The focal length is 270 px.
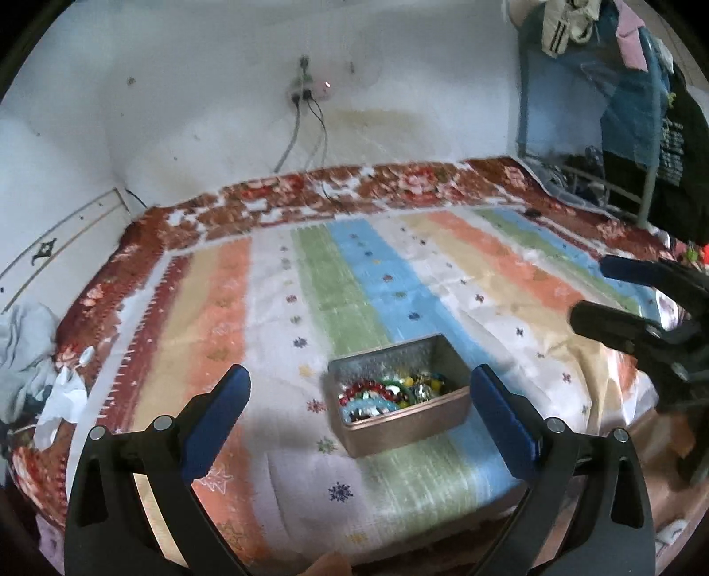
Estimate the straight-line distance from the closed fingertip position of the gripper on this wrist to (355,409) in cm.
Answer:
19.7

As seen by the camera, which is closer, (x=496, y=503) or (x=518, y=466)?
(x=518, y=466)

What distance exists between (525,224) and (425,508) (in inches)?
36.19

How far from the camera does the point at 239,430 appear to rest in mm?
270

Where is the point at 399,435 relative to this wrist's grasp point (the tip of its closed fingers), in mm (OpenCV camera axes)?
(41, 109, 115)

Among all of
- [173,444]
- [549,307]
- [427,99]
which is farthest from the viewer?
[427,99]

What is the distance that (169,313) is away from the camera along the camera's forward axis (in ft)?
1.524

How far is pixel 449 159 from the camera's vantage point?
4.058 feet

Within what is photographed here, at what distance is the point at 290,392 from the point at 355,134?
44.43 inches

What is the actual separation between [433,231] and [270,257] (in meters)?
0.443

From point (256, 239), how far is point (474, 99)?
1.283 meters

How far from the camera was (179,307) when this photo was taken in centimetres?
48.4

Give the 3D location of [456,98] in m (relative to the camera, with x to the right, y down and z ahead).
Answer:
(0.487, -0.976, 1.048)

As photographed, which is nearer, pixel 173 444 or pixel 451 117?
pixel 173 444

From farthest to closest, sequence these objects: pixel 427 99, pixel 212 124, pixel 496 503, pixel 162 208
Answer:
pixel 427 99
pixel 162 208
pixel 212 124
pixel 496 503

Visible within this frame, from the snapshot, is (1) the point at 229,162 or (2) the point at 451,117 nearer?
(1) the point at 229,162

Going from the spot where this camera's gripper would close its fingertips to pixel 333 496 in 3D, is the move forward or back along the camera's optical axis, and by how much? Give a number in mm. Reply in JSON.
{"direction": "forward", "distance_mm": 81}

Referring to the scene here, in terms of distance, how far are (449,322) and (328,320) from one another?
7.87 inches

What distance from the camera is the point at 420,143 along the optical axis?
116.2 cm

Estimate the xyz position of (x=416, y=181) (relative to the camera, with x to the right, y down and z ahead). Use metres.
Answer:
(0.238, -0.462, 1.055)

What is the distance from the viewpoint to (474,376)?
0.345 feet

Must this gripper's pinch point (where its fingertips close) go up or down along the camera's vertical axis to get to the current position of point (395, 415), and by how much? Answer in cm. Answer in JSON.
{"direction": "down", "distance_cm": 7.7}

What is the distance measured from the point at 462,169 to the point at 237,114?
1.043 meters

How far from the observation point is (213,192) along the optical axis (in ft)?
3.387

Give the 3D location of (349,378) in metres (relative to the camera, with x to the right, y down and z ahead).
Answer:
(-0.012, 0.103, 0.316)

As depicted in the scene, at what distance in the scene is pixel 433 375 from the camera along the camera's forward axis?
337mm

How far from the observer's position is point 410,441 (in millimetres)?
261
